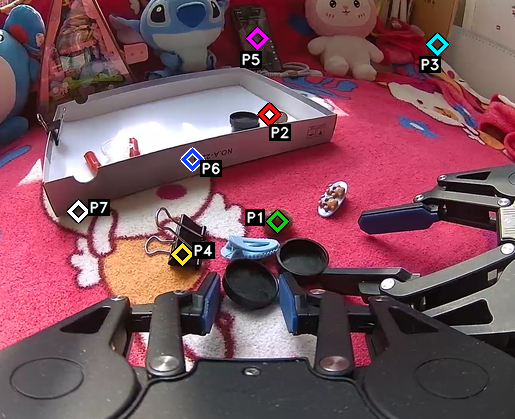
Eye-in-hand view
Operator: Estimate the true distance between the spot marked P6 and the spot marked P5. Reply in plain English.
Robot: Straight-line distance, the spot marked P6 to the spot marked P5: 0.430 m.
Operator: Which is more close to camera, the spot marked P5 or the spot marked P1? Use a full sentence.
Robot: From the camera's viewpoint, the closer of the spot marked P5 and the spot marked P1 is the spot marked P1.
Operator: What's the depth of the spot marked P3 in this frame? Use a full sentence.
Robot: In camera coordinates, the spot marked P3 has a depth of 0.577 m.
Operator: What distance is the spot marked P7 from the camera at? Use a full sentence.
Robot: In camera coordinates, the spot marked P7 has a depth of 0.208 m.
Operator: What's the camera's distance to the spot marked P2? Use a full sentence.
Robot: The spot marked P2 lies at roughly 0.371 m from the camera.
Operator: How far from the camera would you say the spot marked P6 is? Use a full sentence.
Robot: From where the picture was taken, the spot marked P6 is about 0.240 m away.
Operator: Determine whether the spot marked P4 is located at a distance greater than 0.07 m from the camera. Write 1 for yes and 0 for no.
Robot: 1
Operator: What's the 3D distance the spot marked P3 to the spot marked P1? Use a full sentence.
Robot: The straight-line distance between the spot marked P3 and the spot marked P1 is 0.758 m.
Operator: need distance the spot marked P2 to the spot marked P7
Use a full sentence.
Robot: Going straight from the spot marked P2 to the spot marked P7 covers 0.265 m.
